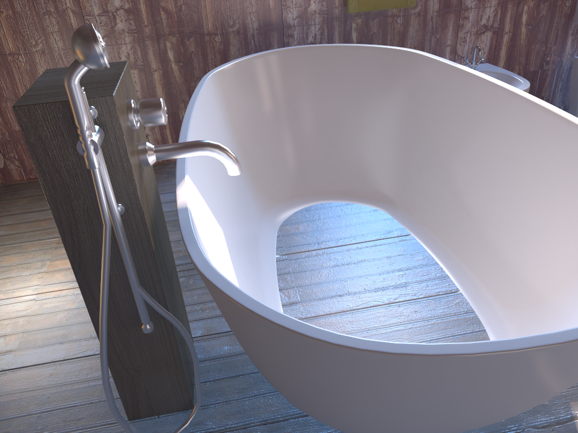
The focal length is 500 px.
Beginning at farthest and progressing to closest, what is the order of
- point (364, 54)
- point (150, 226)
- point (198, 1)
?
point (198, 1), point (364, 54), point (150, 226)

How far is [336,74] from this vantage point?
2.43m

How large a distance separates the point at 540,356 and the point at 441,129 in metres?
1.45

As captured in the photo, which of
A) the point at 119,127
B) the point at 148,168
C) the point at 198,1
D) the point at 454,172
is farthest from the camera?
the point at 198,1

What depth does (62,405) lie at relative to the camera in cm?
152

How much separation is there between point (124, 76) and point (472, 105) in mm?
1339

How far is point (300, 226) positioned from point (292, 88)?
2.27 ft

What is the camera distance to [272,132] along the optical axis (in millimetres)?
2410

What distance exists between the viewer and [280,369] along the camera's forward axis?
102cm

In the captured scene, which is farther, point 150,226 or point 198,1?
point 198,1

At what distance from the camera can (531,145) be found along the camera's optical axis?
1627mm

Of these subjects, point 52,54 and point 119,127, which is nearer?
point 119,127

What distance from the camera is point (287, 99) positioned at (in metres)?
2.44

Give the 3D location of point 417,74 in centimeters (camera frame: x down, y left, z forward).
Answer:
(-63, -57, 221)

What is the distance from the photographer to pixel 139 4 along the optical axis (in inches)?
98.7

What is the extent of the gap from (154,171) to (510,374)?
7.78 feet

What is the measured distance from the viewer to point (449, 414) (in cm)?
99

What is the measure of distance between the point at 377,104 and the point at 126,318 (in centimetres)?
160

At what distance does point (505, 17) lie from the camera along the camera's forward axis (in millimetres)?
2841

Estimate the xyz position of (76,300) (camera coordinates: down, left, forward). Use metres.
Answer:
(0.32, 0.82, 1.93)

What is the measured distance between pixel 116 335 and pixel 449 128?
1.49m

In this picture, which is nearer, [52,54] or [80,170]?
[80,170]

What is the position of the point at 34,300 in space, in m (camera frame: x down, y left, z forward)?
(0.33, 0.99, 1.95)
